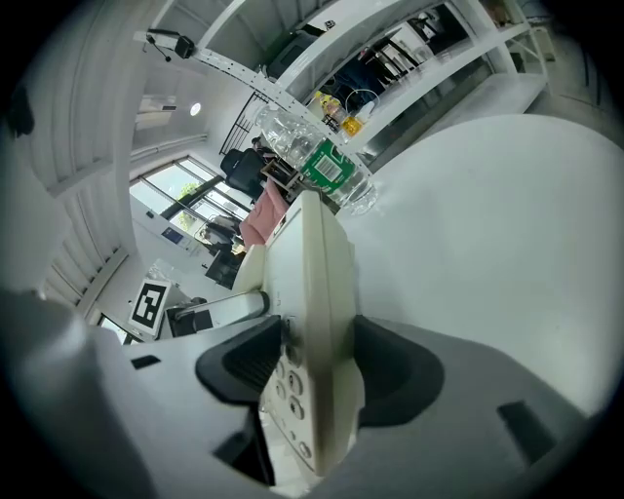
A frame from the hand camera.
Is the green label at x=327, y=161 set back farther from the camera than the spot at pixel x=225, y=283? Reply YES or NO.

NO

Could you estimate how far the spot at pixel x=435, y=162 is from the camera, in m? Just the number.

0.148

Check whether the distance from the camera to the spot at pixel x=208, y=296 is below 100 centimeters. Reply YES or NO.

NO

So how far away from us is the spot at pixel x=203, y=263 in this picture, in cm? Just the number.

276.7

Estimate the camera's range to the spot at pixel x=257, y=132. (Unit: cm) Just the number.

507.5

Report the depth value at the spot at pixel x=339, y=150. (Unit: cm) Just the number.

17.9

